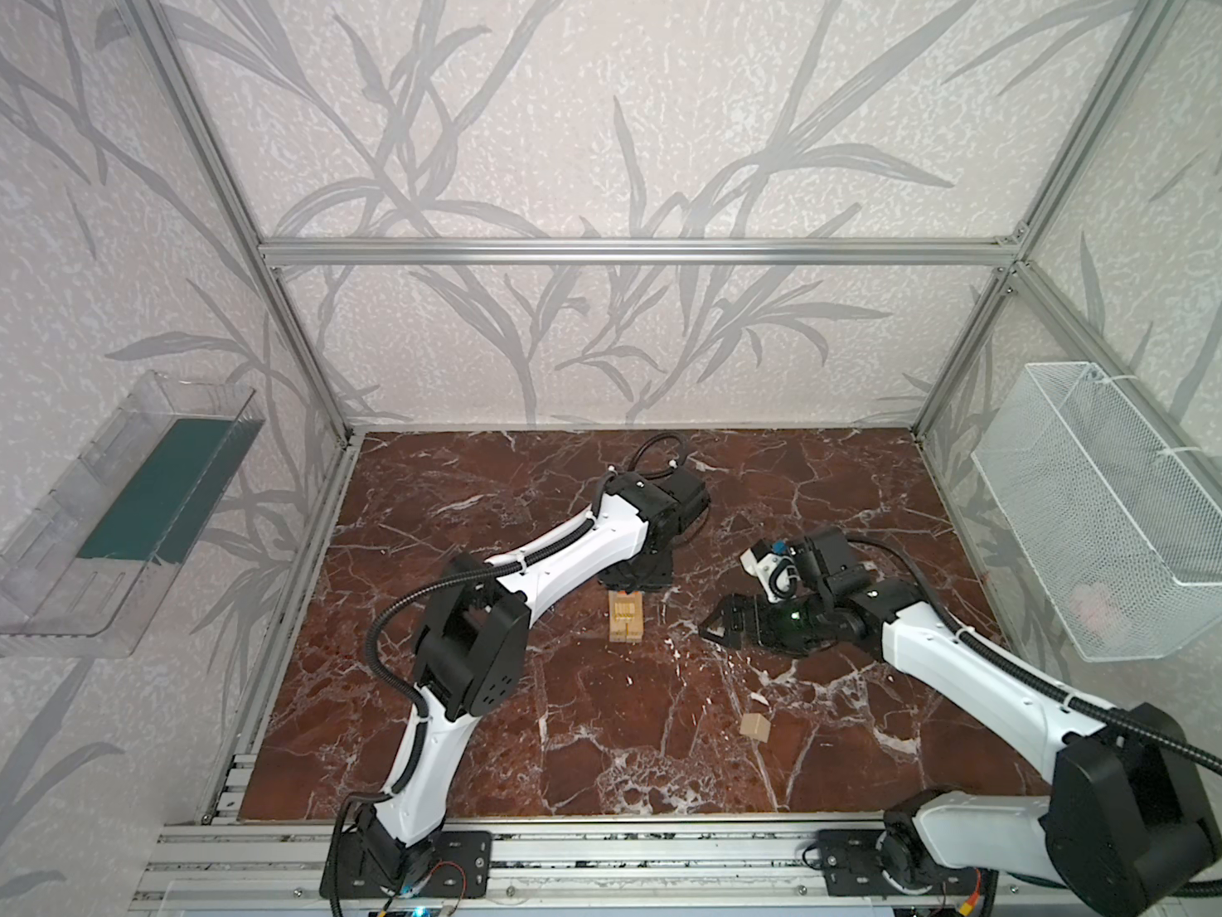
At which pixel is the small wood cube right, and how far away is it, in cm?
(755, 725), 85.0 cm
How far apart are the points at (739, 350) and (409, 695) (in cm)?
85.9
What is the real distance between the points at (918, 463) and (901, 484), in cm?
7.1
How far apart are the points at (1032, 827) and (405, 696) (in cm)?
53.7
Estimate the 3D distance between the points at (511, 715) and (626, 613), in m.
0.220
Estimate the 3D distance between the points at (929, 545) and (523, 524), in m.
0.717
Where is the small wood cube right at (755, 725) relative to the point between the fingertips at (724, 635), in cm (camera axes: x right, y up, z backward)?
4.4, -12.7, -0.7
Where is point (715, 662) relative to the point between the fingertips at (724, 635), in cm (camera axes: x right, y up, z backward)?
0.1, -6.1, -8.4
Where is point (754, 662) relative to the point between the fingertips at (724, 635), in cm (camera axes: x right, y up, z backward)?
6.2, -6.3, -8.4
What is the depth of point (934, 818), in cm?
62.5
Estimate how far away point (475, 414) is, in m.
1.265
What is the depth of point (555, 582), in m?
0.573
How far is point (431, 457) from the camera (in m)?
1.204
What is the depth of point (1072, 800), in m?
0.426
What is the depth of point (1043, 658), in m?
0.953
